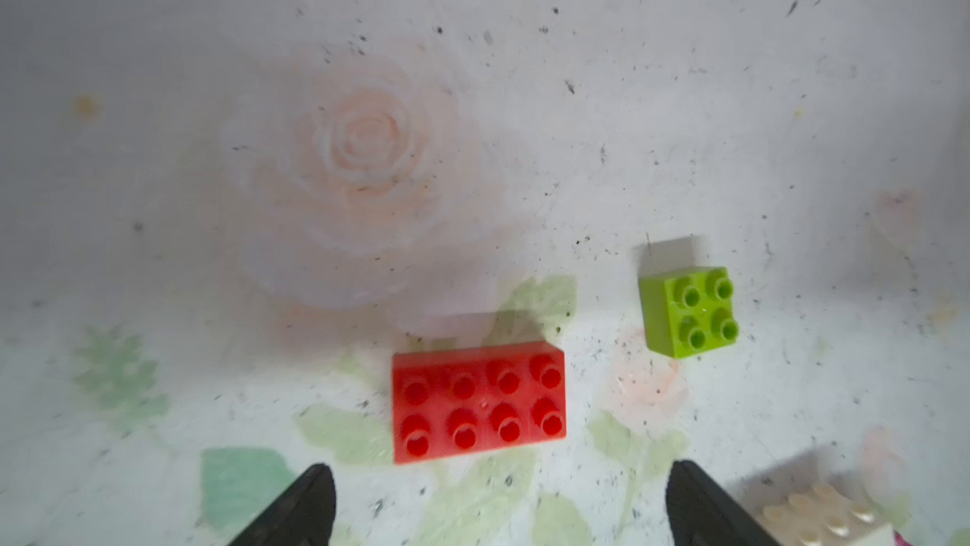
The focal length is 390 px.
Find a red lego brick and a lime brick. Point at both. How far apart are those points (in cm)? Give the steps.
Red lego brick: pixel (480, 399), depth: about 14.4 cm
Lime brick: pixel (691, 326), depth: about 16.3 cm
Difference in the image plane: about 8.9 cm
Depth difference = 16.3 - 14.4 = 1.9 cm
Distance = sqrt(difference in the image plane^2 + depth difference^2) = sqrt(8.9^2 + 1.9^2) = 9.1 cm
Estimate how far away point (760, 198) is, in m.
0.199
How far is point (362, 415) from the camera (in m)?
0.151
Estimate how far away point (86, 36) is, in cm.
13.0
